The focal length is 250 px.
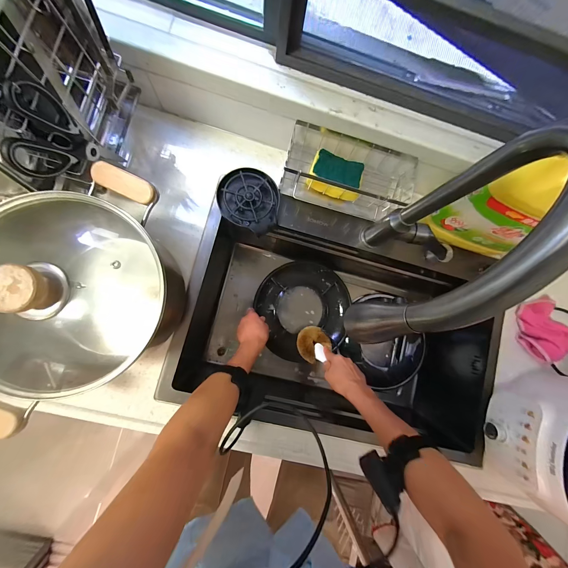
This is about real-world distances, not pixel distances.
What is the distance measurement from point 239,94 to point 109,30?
0.197 meters

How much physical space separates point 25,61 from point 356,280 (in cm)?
71.6

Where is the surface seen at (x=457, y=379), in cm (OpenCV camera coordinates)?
(55.1, 30.4, 78.0)

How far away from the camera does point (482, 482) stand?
51.7 cm

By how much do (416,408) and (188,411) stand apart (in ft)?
2.107

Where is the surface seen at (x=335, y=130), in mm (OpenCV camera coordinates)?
(91, -273, 437)

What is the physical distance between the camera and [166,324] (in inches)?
16.72

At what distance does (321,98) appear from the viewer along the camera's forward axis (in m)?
0.406

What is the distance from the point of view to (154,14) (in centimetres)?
37.5

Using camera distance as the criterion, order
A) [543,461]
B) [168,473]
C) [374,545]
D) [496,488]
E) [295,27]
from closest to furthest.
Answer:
[168,473]
[295,27]
[543,461]
[496,488]
[374,545]

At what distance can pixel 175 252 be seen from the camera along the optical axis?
0.471 meters

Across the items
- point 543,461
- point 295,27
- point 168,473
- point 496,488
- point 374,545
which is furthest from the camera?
point 374,545

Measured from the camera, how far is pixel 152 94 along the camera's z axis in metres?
0.451

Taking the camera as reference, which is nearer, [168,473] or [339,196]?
[168,473]

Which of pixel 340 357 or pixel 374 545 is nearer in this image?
pixel 340 357

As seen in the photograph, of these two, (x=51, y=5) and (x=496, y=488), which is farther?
(x=496, y=488)

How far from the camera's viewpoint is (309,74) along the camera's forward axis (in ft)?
1.340

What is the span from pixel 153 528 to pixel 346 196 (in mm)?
510

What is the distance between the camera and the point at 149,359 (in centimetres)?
46.1

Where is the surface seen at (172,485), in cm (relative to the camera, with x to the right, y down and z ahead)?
(-11.1, 20.1, 24.4)

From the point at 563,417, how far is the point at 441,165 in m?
0.467

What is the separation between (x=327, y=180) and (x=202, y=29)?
0.307 meters

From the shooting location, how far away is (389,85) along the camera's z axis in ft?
1.348
